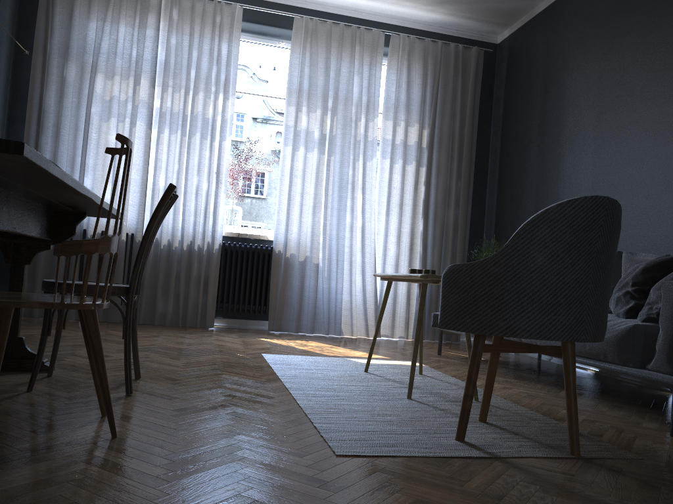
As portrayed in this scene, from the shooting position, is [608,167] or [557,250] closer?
[557,250]

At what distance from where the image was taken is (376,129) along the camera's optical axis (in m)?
5.28

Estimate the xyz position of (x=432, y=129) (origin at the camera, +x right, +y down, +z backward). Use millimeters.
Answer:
(884, -1211, -5349)

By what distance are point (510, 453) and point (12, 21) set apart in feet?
16.3

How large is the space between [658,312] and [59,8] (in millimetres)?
4757

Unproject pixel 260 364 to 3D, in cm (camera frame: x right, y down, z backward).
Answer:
(-41, 56, -316)

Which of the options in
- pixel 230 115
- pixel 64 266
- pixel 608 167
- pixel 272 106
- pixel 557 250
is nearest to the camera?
pixel 557 250

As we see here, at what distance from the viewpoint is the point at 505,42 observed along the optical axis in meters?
5.60

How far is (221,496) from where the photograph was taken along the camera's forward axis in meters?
1.26

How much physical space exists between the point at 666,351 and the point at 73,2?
4871 mm

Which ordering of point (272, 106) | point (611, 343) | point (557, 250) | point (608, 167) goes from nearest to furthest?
point (557, 250)
point (611, 343)
point (608, 167)
point (272, 106)

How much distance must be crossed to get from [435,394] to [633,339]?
34.2 inches

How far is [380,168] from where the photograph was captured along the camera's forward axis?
527 centimetres

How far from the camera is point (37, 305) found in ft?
4.80

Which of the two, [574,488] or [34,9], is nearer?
[574,488]

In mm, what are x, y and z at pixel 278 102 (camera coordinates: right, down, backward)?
(-539, -1489, -5463)

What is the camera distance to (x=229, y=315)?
5.12 metres

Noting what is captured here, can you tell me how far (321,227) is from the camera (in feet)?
16.9

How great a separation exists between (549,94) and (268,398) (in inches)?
147

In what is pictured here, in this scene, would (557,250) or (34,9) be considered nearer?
(557,250)

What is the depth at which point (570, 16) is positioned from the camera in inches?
181

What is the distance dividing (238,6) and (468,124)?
230cm

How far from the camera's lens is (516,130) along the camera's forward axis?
525 centimetres
